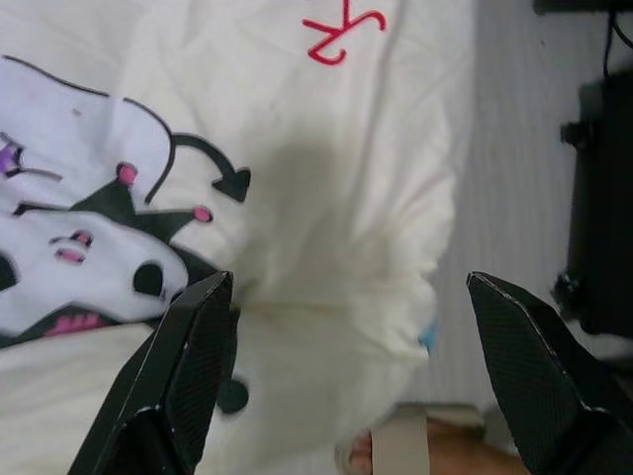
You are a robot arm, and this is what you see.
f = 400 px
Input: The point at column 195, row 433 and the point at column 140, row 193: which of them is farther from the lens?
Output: point at column 140, row 193
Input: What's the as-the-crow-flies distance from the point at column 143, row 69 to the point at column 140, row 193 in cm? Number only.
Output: 5.5
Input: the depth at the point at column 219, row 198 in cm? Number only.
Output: 19.1
